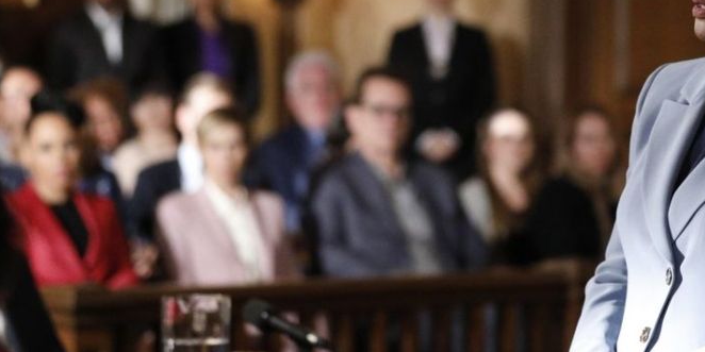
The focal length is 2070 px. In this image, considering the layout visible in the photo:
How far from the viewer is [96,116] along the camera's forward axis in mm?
8037

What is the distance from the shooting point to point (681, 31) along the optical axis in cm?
1064

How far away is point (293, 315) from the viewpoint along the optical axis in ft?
17.3

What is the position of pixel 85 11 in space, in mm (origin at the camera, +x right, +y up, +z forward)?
(-1211, 749, 9410)

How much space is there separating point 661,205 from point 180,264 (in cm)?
392

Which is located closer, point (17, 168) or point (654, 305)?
point (654, 305)

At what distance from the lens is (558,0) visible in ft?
35.7

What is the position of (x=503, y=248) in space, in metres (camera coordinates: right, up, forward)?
(0.55, -0.26, 7.53)

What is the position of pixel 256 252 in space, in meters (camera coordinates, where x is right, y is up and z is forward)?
(-0.30, -0.23, 6.36)

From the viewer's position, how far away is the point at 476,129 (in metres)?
10.4

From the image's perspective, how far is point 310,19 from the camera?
37.4 feet

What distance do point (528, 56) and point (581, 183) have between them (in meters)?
3.47

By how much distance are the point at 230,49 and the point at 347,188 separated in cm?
315

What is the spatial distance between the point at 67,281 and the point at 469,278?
3.55ft

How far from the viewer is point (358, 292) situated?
211 inches

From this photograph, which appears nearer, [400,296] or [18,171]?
[400,296]

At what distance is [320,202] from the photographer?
6790 mm

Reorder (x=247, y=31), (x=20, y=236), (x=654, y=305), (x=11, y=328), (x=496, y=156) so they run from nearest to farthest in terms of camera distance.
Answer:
(x=20, y=236) < (x=654, y=305) < (x=11, y=328) < (x=496, y=156) < (x=247, y=31)

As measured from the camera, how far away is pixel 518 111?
8.15 metres

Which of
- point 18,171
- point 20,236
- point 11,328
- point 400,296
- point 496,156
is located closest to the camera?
point 20,236

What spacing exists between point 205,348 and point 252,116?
21.9ft

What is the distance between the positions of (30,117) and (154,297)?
3.52 feet
